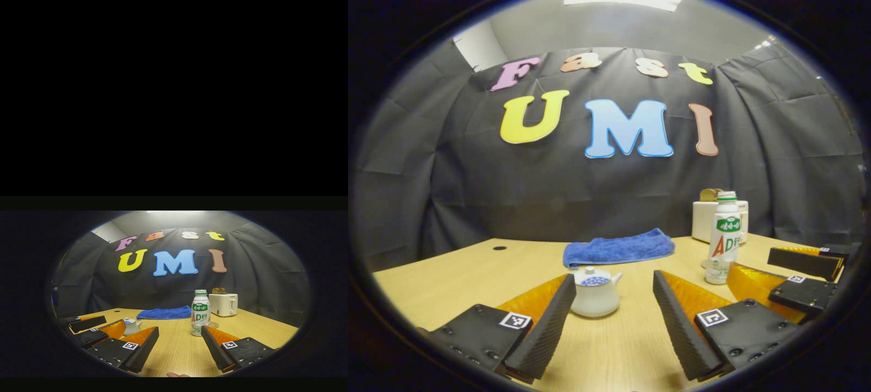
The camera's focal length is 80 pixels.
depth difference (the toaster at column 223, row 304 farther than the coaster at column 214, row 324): 0.081 meters.
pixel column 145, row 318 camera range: 0.439 meters.
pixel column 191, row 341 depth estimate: 0.224 meters.
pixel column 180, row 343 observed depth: 0.216 meters.
